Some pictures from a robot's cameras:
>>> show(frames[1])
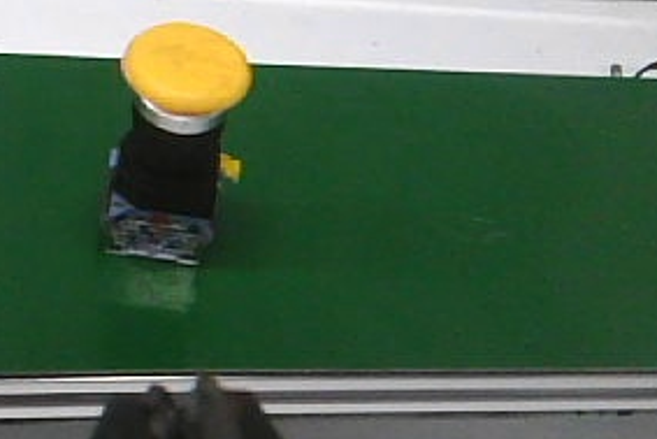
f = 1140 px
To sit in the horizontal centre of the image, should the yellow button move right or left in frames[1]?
Right.
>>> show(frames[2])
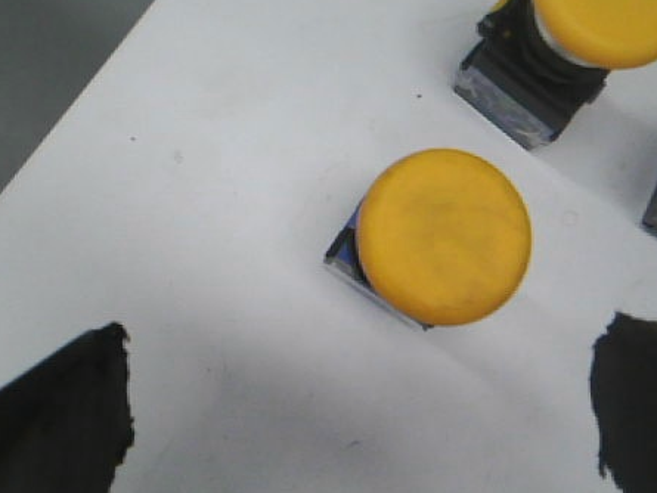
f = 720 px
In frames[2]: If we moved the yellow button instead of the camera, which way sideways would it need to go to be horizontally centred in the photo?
Left.
